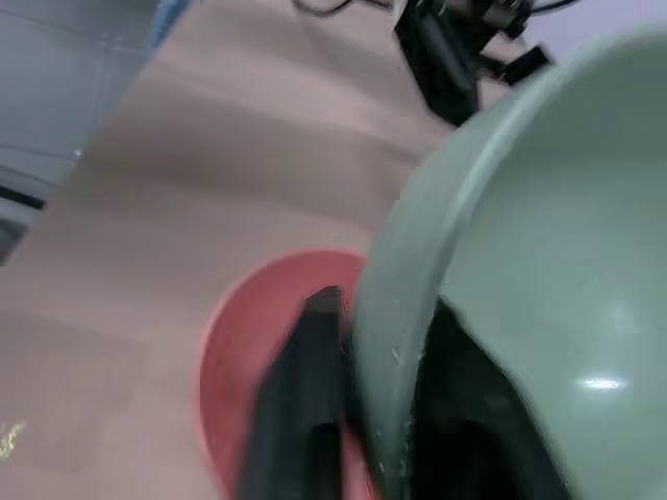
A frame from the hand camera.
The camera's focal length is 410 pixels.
1. Which of point column 285, row 184 and point column 371, row 475 is at the greater distance from the camera?
point column 285, row 184
2. How far is point column 123, row 444 from me, looking through this camera?
17.9 cm
3. What's the length of the vector from point column 569, row 275 to point column 611, row 258?
1.5 cm
4. Depth-wise, which is further back, point column 272, row 113 or point column 69, row 303?
point column 272, row 113
5. Depth reading at point column 611, row 258?
13.1 cm
